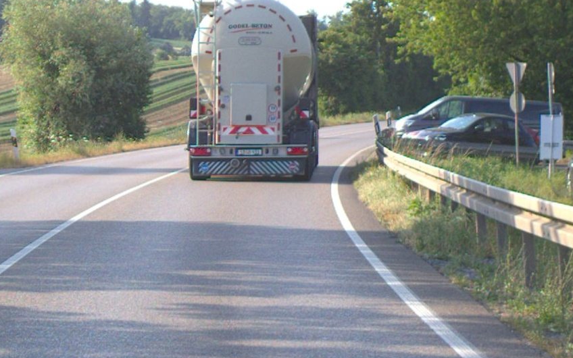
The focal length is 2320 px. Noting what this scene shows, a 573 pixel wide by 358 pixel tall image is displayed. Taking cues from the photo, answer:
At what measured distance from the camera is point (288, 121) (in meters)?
46.3

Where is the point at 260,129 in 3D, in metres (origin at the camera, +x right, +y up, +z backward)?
(-0.52, 0.98, -46.36)

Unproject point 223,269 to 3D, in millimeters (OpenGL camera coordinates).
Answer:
(-561, -806, -20843)

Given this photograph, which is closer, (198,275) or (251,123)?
(198,275)

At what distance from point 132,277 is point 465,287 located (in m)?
2.89

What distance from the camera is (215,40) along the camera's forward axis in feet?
153

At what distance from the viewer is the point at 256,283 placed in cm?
1955

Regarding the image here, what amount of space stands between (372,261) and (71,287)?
4.08 m

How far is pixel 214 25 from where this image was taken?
1835 inches

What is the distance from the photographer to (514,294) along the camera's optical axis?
1848cm

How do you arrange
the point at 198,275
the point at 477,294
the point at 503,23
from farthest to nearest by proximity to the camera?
the point at 503,23, the point at 198,275, the point at 477,294

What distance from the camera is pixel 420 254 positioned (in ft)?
76.3

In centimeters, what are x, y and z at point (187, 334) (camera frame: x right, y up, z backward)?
(-65, -101, -1524)

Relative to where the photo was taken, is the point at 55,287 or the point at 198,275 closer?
the point at 55,287

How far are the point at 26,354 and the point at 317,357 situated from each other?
5.85 feet

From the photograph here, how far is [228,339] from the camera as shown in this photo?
15.0 m

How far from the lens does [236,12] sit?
4652 centimetres

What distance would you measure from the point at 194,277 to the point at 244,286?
90 cm

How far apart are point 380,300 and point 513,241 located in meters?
6.65

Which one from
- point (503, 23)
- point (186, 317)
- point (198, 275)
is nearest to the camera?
point (186, 317)

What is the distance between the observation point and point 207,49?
4721cm

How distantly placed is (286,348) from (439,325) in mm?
1886

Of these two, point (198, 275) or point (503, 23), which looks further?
point (503, 23)
